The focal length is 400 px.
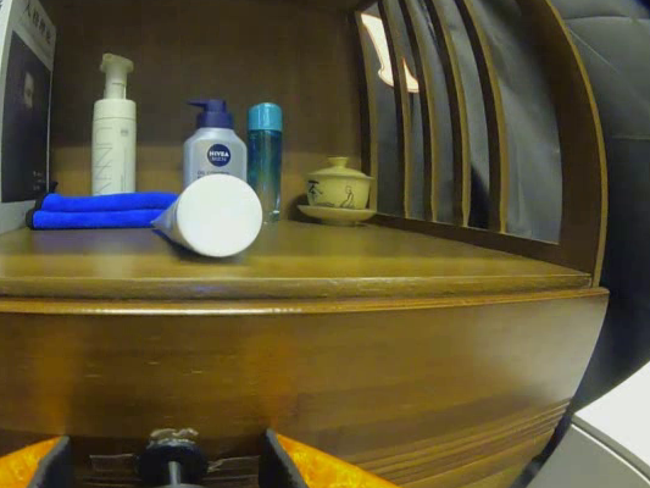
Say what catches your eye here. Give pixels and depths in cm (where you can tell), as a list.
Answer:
- folded blue cloth (101, 205): 27.3 cm
- white box (635, 434)
- countertop (381, 272): 17.5 cm
- small lidded teacup (339, 187): 42.7 cm

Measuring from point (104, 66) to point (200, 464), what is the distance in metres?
0.393

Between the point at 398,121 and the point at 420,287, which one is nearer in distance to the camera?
the point at 420,287

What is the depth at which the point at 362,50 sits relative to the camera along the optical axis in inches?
20.19

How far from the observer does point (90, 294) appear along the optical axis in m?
0.117

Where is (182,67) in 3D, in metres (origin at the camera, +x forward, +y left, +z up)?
(0.438, 0.155, 0.260)

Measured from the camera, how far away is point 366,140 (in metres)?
0.535

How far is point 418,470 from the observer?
0.612 ft

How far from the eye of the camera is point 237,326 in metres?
0.132

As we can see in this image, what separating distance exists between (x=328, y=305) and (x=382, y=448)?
93 millimetres

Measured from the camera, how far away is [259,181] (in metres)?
0.399

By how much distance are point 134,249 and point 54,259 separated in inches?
1.79

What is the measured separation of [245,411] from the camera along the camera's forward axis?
0.138m

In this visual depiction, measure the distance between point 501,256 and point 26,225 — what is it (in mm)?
372

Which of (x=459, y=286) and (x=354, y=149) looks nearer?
(x=459, y=286)

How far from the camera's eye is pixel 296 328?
14.1 cm

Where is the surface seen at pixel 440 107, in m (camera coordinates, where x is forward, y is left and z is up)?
(0.402, -0.138, 0.165)

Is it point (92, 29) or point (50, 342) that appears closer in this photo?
point (50, 342)
